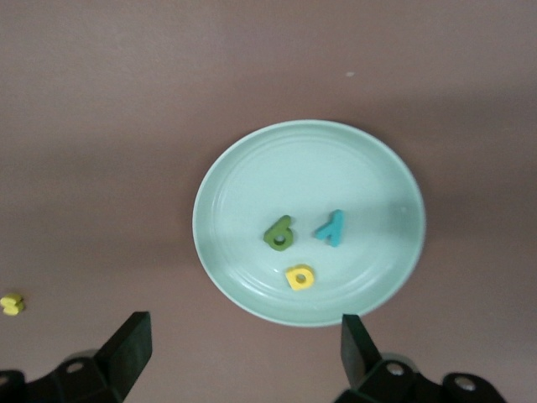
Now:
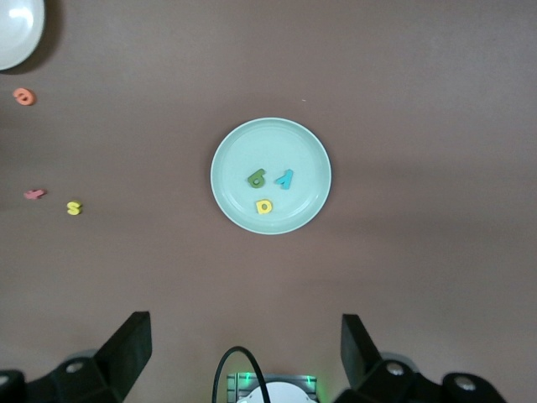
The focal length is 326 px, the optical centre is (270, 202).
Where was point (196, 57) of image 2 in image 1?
[131, 29]
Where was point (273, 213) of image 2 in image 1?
[318, 288]
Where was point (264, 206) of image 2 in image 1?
[301, 278]
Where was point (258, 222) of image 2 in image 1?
[294, 307]
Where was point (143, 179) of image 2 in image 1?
[97, 253]
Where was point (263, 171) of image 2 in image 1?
[289, 220]
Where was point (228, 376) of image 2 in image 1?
out of view
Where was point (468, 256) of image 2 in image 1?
out of view
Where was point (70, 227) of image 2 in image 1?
[16, 331]
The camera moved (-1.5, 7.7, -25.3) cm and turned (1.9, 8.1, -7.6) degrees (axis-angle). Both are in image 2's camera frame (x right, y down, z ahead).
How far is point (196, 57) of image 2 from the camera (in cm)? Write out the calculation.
In image 1: (131, 29)
Lens distortion: small
Without the rotation = (131, 29) rotated by (-1.9, -8.1, 7.6) degrees = (102, 11)
Shift in x = 102 - 196 = -94 px
Pixels from centre = 102 - 270 = -168 px
Depth = (focal length × move right - pixels from centre × move ahead) / shift = (326 × (-1.5) - (-168) × (-25.3)) / (-94) = (-489 - 4250.4) / (-94) = -4739.4 / (-94) = 50.4 cm
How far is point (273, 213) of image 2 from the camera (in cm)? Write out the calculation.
In image 1: (318, 288)
Lens distortion: small
Without the rotation = (318, 288) rotated by (-1.9, -8.1, 7.6) degrees = (259, 301)
Shift in y = 301 - 213 = 88 px
Pixels from centre = 301 - 202 = 99 px
Depth = (focal length × move down - pixels from centre × move ahead) / shift = (326 × 7.7 - 99 × (-25.3)) / 88 = (2510.2 - (-2504.7)) / 88 = 5014.9 / 88 = 57.0 cm
